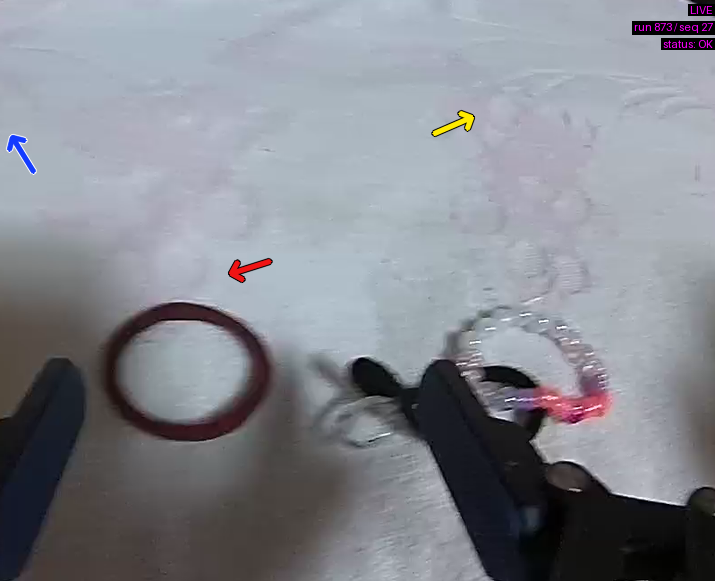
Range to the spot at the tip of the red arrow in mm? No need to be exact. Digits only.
189
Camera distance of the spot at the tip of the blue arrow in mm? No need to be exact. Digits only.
205
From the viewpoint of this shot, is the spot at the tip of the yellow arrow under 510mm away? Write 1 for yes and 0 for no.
1
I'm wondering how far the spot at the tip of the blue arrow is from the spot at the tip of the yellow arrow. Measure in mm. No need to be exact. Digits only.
222
